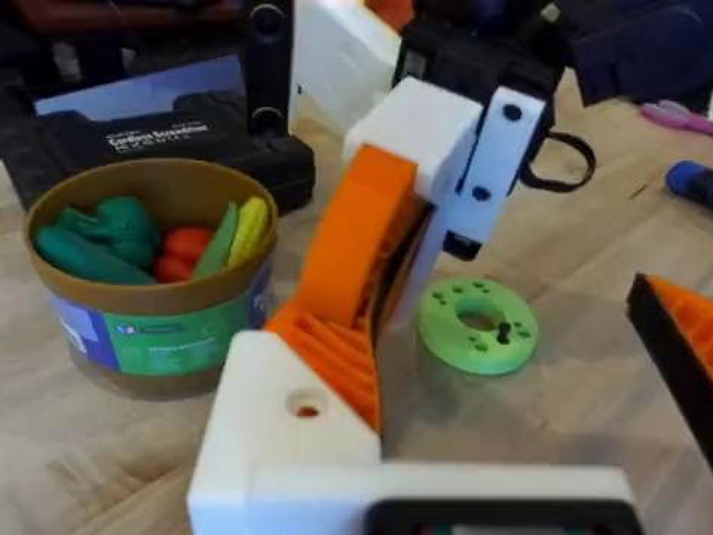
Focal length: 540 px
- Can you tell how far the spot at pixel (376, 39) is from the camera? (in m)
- 0.248m.
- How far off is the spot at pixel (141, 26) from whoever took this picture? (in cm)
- 132.3cm.
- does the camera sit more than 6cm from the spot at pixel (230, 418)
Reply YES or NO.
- YES.
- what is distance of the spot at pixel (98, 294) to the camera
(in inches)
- 10.9in.
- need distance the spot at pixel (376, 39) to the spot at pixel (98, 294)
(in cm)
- 18.4cm.
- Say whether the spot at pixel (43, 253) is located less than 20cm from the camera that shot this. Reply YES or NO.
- NO.
